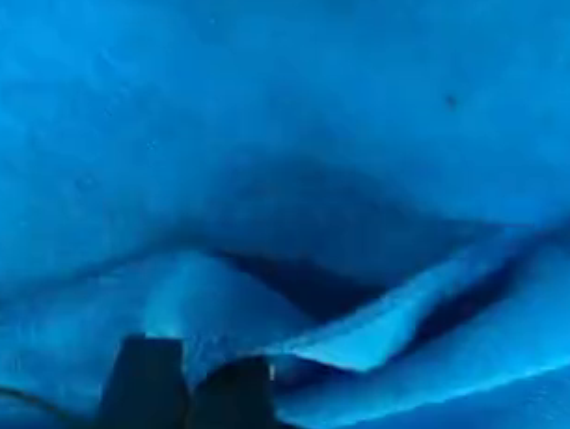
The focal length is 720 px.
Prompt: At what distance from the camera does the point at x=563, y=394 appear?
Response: 25.3 cm

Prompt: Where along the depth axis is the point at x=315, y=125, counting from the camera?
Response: 21.9 cm

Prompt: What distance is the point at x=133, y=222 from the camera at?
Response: 24.3 cm

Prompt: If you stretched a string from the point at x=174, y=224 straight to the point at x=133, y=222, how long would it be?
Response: 1.4 cm

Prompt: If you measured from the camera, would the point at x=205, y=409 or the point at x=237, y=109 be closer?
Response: the point at x=205, y=409

